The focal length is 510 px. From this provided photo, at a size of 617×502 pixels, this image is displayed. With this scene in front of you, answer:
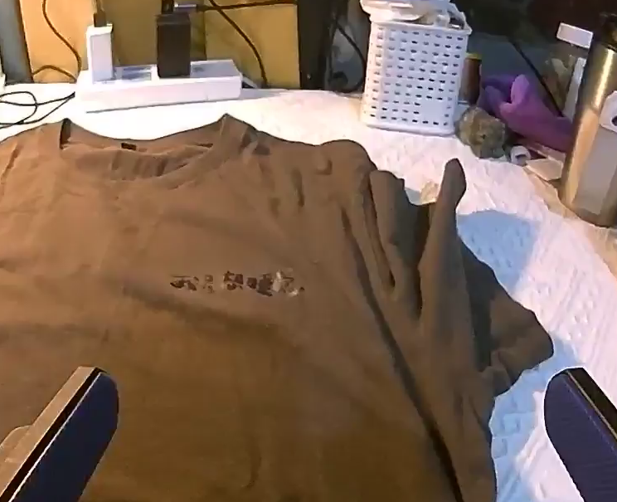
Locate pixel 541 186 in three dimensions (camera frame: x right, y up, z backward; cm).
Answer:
(21.5, 5.8, -43.3)

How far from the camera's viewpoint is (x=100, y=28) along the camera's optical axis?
1.628 feet

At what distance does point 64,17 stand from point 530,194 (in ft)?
1.78

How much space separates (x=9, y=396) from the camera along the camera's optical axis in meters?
0.23

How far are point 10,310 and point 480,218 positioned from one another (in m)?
0.35

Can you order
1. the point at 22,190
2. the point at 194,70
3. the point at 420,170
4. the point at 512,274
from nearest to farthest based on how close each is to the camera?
the point at 512,274 → the point at 22,190 → the point at 420,170 → the point at 194,70

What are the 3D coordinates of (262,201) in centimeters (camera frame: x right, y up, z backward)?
(-3.5, 3.7, -38.1)

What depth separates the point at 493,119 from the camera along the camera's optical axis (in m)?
0.46

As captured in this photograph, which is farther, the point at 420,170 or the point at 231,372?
the point at 420,170

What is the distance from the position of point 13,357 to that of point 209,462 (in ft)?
0.43

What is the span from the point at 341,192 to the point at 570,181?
0.647 feet

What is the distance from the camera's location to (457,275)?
0.30 m

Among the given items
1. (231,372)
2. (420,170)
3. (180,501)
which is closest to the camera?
(180,501)

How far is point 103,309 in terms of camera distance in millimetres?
287

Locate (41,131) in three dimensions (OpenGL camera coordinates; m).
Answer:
(-0.261, 0.113, -0.440)

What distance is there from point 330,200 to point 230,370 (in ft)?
0.55

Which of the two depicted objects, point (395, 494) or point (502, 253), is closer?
point (395, 494)

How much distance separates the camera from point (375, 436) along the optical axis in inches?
8.96

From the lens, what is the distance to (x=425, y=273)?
1.004 feet

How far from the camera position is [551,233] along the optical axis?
0.38 metres

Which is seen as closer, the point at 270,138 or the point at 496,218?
the point at 496,218

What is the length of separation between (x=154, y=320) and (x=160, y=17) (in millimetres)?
367

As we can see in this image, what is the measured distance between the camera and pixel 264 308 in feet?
0.96
